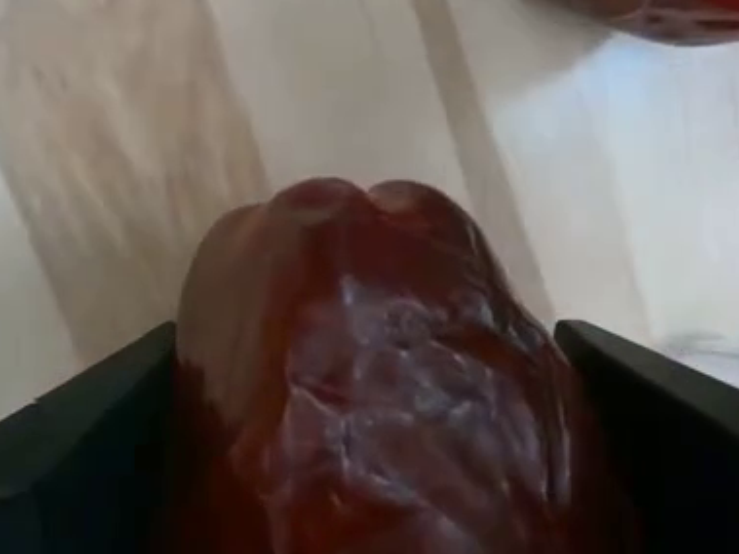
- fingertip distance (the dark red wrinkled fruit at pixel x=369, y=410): 3.7 centimetres
